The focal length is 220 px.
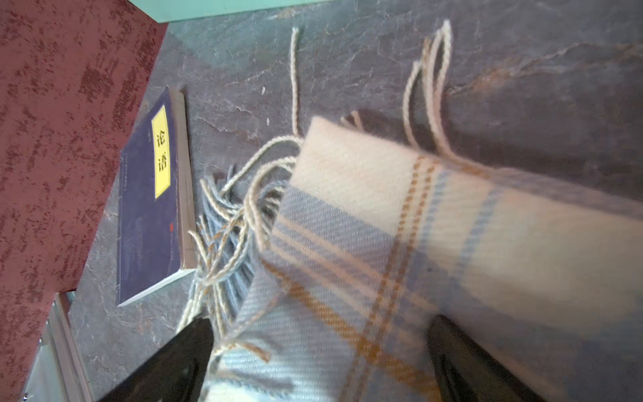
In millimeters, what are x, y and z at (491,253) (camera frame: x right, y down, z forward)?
(60, 18, 79)

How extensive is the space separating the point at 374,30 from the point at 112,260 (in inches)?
14.34

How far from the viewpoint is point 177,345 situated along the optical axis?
7.6 cm

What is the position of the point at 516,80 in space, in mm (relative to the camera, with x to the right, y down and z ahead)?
(90, -51, 102)

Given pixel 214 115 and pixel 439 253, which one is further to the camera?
pixel 214 115

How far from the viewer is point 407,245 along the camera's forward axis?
0.09 meters

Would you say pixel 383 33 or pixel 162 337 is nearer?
pixel 383 33

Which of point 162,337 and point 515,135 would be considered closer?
point 515,135

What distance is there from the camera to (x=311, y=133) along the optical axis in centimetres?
11.9

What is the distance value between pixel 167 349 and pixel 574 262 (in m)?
0.13

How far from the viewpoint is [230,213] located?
0.18 metres

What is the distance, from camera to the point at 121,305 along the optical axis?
0.776 ft

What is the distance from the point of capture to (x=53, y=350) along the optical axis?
12.24 inches

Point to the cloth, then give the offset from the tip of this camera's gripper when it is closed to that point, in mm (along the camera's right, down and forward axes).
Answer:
(382, 226), offset (28, -39, 4)

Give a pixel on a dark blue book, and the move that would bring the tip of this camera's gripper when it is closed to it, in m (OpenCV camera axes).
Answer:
(149, 209), offset (-0.172, -0.041, 0.133)

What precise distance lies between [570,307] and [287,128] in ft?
0.53

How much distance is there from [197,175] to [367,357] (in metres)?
0.20

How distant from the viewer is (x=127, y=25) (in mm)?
327

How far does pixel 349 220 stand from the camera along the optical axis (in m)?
0.11
